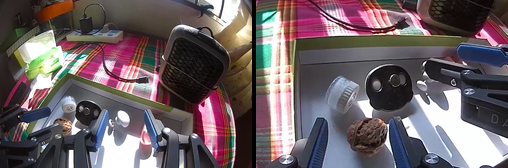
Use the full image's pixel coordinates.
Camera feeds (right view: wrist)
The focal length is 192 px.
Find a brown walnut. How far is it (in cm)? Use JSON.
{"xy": [366, 138], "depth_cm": 12.5}
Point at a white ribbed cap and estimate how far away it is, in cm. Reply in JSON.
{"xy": [343, 93], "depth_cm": 14.6}
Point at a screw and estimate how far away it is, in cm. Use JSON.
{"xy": [422, 85], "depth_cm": 18.5}
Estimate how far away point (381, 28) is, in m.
0.245
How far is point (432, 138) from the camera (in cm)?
15.7
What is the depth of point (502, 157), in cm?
14.5
